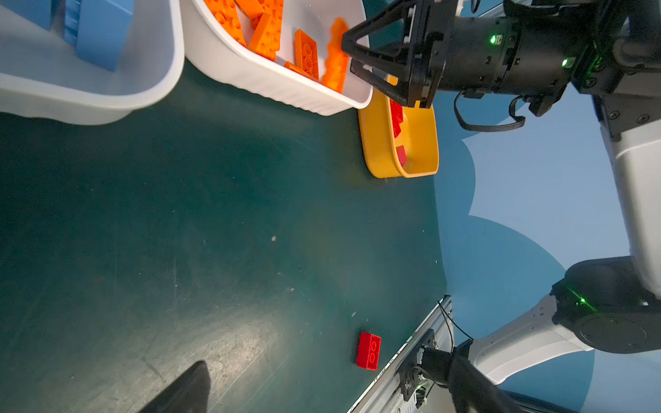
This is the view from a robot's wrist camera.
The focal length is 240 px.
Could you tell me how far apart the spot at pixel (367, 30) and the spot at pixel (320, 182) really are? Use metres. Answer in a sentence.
The spot at pixel (320, 182) lies at a distance from the spot at pixel (367, 30) of about 0.164 metres.
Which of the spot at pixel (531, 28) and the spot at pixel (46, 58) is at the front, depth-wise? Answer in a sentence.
Of the two, the spot at pixel (531, 28) and the spot at pixel (46, 58), the one nearest the camera is the spot at pixel (46, 58).
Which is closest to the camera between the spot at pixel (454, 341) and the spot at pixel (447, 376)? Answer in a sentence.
Weighing the spot at pixel (454, 341) against the spot at pixel (447, 376) for camera distance, the nearer is the spot at pixel (447, 376).
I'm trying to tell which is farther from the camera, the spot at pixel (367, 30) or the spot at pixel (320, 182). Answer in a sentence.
From the camera's viewpoint, the farther of the spot at pixel (367, 30) and the spot at pixel (320, 182) is the spot at pixel (320, 182).
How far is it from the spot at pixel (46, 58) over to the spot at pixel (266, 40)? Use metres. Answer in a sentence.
The distance from the spot at pixel (46, 58) to the spot at pixel (266, 40) is 0.161 metres.
